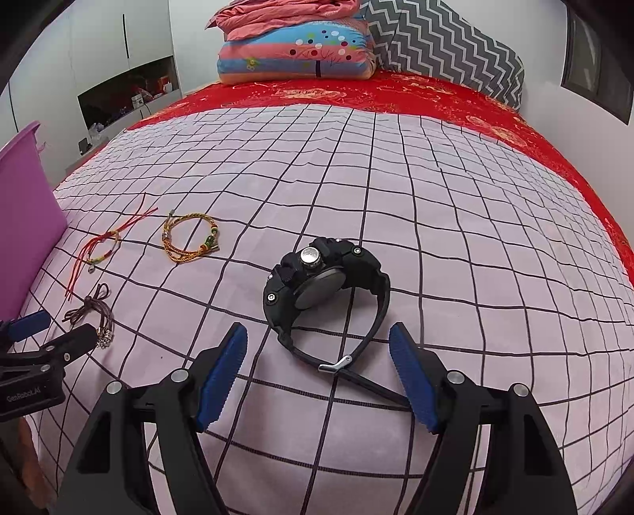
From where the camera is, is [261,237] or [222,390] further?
[261,237]

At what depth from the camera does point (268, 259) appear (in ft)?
0.576

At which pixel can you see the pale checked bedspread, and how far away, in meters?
(476, 238), 0.190 meters

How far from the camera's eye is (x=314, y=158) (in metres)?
0.274

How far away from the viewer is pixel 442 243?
18.6 centimetres

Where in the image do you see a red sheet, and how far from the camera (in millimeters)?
[396, 95], 591 millimeters

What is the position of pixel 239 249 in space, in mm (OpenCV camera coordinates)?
(-61, -16, 181)

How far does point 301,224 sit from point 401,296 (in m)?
0.099

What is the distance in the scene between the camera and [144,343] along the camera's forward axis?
13.1 centimetres

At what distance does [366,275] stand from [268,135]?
0.310 metres

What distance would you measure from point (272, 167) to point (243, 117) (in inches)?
10.28

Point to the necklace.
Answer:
[87,307]

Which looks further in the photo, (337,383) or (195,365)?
(337,383)

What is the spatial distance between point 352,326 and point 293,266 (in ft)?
0.181

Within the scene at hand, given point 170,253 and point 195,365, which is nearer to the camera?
point 195,365

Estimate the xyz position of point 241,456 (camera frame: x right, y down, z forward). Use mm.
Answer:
(-40, 96, 93)

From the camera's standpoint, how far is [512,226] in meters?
0.203

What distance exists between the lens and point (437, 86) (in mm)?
871

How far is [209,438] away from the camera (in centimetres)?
9.8

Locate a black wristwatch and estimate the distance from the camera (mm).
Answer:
[321,285], 126 mm

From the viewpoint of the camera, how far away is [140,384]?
0.371 ft
